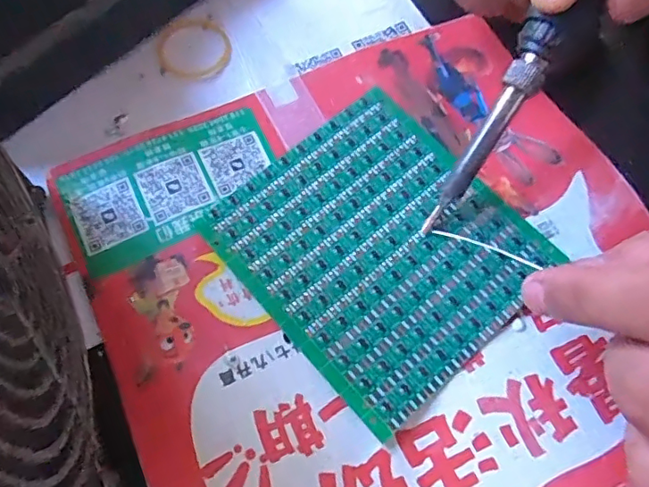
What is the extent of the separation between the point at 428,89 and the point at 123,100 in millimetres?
127

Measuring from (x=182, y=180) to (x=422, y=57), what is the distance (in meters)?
0.12

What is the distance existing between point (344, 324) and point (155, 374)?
0.216 ft

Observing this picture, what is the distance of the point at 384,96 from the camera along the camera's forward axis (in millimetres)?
221

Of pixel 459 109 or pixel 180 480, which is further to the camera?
pixel 459 109

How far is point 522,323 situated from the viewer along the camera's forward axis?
19.3cm

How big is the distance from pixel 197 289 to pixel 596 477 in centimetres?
14.2

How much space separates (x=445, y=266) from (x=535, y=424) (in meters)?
0.06

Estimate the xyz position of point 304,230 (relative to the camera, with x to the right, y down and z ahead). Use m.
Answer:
(-0.007, -0.005, 0.198)

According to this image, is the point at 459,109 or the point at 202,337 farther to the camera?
the point at 459,109

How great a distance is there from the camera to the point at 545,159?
21.6 cm

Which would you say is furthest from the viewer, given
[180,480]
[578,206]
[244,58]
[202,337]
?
[244,58]

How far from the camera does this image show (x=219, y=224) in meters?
0.20

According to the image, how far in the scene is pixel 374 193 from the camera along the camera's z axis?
206 millimetres

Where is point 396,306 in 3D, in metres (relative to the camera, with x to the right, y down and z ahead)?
(0.025, 0.022, 0.191)

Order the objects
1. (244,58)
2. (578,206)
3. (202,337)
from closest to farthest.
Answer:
(202,337) < (578,206) < (244,58)

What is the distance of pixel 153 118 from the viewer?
8.51 inches

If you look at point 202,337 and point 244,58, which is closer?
point 202,337

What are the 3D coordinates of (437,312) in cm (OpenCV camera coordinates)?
(3.9, 2.4, 19.0)

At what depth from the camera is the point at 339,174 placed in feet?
0.68

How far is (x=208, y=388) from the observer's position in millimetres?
176

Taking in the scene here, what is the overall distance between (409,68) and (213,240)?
0.11 meters

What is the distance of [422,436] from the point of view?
0.583 ft
